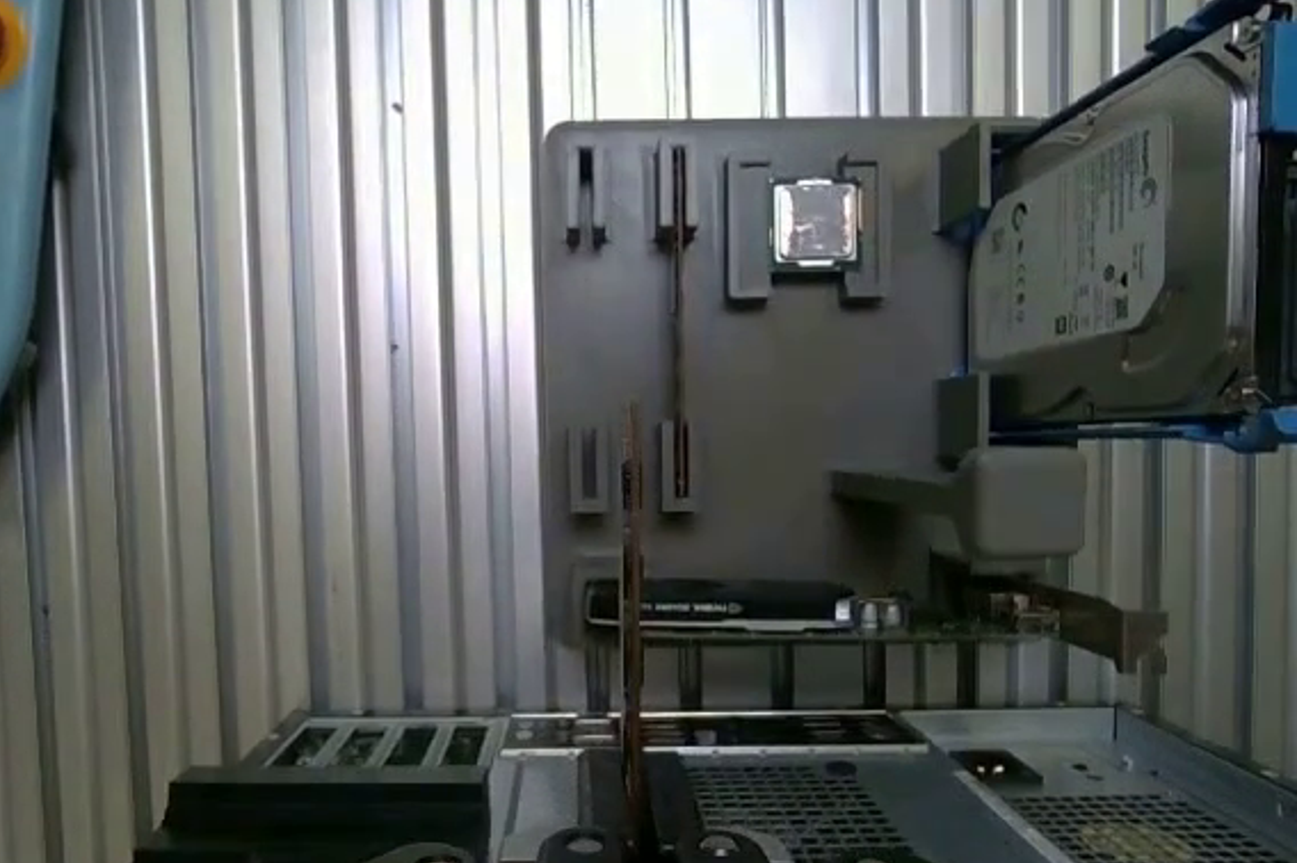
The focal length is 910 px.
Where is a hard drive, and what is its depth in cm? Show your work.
Position in the image: (1122, 307)
Opposite edges: (1122, 87), (1138, 420)
Span in pixels = √((1138 - 1122)² + (420 - 87)²) = 333 px
Physical span ≈ 9.9 cm
Depth = focal length × physical span / span in pixels = 910 × 9.9 / 333 = 27.1 cm
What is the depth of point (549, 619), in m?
0.38
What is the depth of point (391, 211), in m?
0.37
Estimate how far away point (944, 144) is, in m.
0.36
